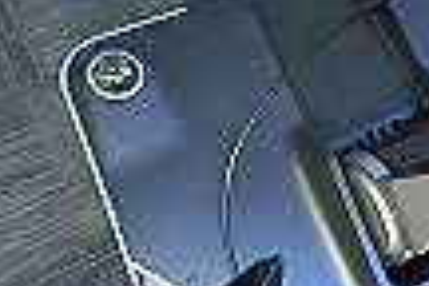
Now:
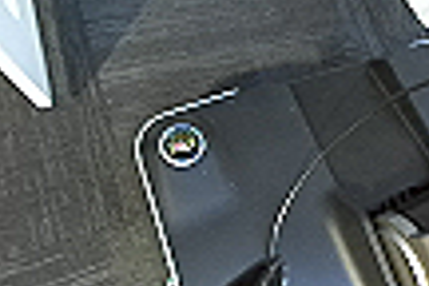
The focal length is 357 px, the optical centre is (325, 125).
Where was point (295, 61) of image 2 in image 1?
out of view
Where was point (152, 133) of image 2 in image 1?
[80, 60]
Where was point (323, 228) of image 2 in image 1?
[287, 169]
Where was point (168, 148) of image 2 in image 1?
[97, 78]
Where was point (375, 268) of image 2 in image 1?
[343, 213]
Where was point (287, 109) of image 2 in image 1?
[248, 31]
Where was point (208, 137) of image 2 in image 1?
[148, 65]
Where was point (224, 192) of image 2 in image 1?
[169, 130]
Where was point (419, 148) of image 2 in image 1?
[404, 77]
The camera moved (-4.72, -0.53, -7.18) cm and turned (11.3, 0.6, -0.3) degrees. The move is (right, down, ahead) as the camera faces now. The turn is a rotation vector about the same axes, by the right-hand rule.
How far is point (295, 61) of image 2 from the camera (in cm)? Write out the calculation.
Match in image 1: out of view, so can't triangulate
Estimated depth ≈ 87.2 cm
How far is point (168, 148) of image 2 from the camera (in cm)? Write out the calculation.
Match in image 1: (97, 78)
Lens distortion: small
Corrected for the turn = (97, 78) rotated by (-11.3, -0.6, 0.3) degrees = (93, 147)
Disparity in x = 93 - 168 = -75 px
Pixels from centre = 93 - 325 = -232 px
Depth = (focal length · move right - pixels from centre · move ahead) / disparity = (357 · (-4.72) - (-232) · (-7.18)) / (-75) = (-1685.04 - 1665.76) / (-75) = -3350.8 / (-75) = 44.7 cm
